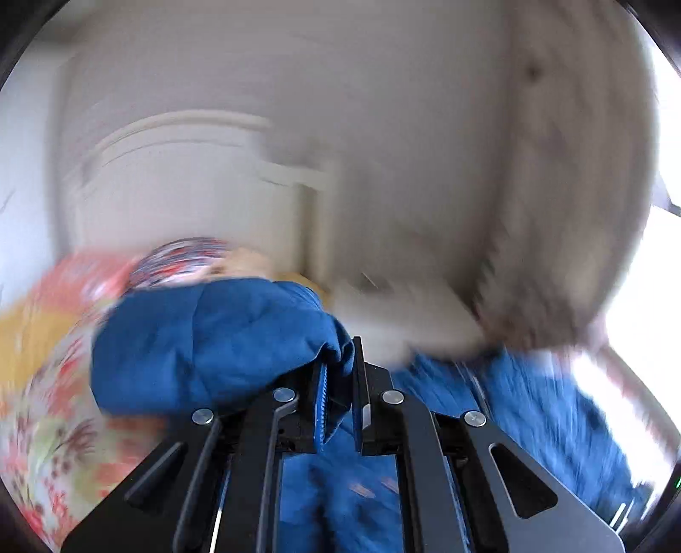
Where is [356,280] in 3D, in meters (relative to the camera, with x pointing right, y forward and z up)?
(0.053, 1.089, 0.004)

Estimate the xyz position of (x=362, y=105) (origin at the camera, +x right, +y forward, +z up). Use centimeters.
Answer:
(7.3, 84.8, 68.1)

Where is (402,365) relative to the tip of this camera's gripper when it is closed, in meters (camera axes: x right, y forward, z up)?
(0.093, 0.267, -0.099)

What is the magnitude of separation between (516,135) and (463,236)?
52.5 cm

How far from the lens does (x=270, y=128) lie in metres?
0.875

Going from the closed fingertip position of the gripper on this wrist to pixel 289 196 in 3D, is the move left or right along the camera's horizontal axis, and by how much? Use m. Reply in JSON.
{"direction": "left", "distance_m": 0.216}

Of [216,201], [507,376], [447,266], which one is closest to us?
[507,376]

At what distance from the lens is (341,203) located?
101.0 cm

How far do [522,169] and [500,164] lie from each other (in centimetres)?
22.2

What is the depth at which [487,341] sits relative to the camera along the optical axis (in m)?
0.804

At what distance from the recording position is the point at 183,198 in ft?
3.161

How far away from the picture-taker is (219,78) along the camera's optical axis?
0.755m

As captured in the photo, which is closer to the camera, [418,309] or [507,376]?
[507,376]

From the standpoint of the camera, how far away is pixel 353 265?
3.664 feet

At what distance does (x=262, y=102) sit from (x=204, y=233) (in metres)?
0.613

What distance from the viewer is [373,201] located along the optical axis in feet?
3.313

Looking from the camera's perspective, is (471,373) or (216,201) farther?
(216,201)

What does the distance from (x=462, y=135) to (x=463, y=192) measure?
0.248m

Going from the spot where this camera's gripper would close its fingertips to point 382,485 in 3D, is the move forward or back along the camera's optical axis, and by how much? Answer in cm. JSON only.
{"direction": "forward", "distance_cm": 8.7}

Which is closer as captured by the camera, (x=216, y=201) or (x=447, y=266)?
(x=216, y=201)

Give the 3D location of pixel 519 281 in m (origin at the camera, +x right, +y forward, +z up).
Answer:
(0.636, 0.795, 0.000)

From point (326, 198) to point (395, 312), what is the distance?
1.656 ft

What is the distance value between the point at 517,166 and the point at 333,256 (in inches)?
33.26

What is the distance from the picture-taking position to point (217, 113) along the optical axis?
2.679 ft

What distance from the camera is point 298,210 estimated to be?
1.015 metres

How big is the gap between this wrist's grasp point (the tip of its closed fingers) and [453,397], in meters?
0.301

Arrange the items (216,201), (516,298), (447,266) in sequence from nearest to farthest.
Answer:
(516,298), (216,201), (447,266)
